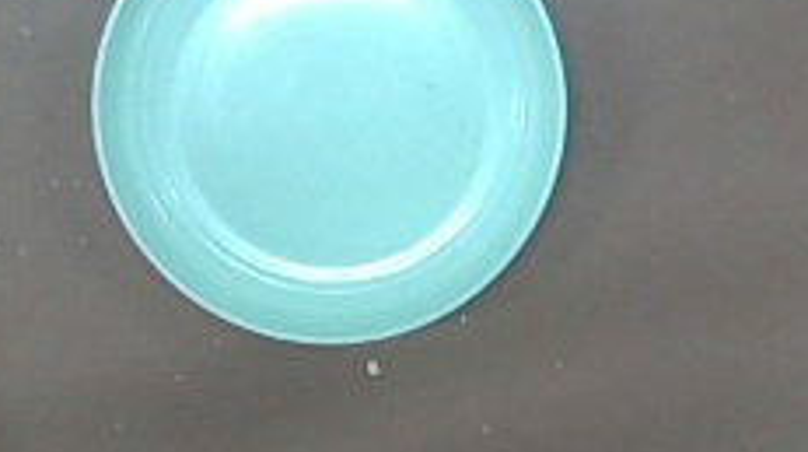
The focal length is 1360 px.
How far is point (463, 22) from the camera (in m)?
0.58
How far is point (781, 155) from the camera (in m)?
0.60
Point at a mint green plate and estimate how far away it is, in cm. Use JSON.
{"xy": [334, 110], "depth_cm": 58.4}
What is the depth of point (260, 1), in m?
0.57
